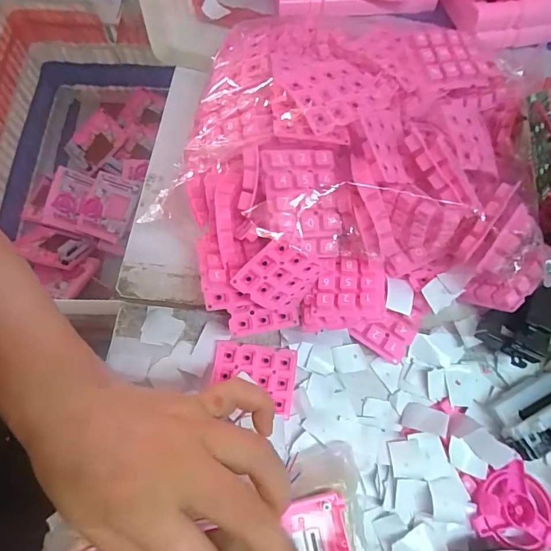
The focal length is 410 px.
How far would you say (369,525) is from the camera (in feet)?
0.89

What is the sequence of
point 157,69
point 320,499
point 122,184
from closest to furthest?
1. point 320,499
2. point 122,184
3. point 157,69

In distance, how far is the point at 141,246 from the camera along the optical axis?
0.32m

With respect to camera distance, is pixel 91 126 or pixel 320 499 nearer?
pixel 320 499

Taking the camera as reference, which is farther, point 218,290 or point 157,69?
point 157,69

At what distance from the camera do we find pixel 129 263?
0.32 m

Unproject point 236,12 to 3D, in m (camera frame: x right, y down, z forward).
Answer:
(-0.039, -0.262, 0.405)

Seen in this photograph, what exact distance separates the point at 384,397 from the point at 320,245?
0.12 meters

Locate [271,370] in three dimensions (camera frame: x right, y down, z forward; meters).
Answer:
(-0.003, 0.070, 0.299)

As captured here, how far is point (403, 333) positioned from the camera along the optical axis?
298mm

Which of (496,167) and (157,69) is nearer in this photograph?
(496,167)

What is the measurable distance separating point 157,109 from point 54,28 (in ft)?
1.00

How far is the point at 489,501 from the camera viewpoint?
0.26 m

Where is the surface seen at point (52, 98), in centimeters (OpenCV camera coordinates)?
(-67.2, -53.3, 122.9)

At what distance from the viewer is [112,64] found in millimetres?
1132

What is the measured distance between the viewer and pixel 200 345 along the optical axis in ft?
1.01

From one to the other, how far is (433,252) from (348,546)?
0.672 feet

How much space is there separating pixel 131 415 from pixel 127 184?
905 mm

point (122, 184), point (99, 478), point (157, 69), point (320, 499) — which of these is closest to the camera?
point (99, 478)

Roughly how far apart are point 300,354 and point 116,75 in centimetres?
116.9

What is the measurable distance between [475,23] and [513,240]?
0.24 metres

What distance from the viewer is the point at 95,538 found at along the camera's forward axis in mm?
196

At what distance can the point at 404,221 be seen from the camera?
28.6cm
